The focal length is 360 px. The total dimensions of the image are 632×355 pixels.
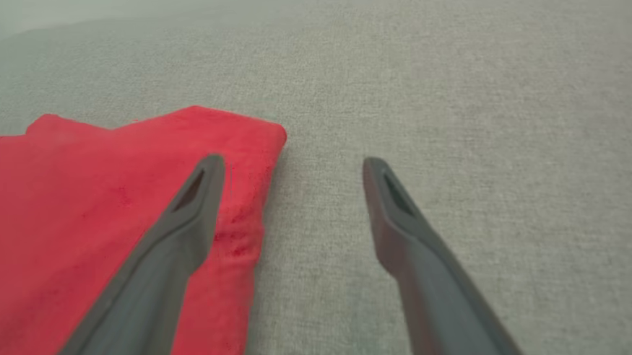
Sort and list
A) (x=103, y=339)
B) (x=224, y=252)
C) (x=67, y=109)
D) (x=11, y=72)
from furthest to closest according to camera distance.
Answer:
1. (x=11, y=72)
2. (x=67, y=109)
3. (x=224, y=252)
4. (x=103, y=339)

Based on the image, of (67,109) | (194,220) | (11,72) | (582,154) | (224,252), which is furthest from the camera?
(11,72)

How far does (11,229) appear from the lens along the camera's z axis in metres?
0.178

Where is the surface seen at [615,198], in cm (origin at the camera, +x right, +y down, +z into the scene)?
(14.2, 1.0, 17.1)

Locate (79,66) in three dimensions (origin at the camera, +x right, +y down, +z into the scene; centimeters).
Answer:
(-24.4, -11.5, 34.1)

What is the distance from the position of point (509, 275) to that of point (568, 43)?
7.42 inches

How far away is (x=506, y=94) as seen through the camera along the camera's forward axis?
0.221 m

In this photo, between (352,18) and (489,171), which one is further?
(352,18)

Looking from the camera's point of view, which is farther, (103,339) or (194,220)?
(194,220)

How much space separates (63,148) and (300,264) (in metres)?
0.147

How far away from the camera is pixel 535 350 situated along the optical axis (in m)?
0.143

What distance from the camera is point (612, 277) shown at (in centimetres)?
15.3

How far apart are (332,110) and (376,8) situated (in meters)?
0.155

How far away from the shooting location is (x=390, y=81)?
0.805 feet

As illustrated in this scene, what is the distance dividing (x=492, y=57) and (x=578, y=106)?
65 millimetres

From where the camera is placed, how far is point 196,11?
39.0cm

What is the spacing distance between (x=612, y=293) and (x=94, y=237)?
0.739 feet

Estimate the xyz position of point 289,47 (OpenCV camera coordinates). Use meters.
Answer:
(-0.022, -0.112, 0.295)

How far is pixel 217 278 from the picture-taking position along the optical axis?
0.149 metres

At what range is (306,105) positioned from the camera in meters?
0.241

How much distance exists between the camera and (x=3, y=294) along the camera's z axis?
6.22 inches

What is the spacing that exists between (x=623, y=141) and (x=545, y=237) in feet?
0.257

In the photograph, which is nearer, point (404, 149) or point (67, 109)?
point (404, 149)
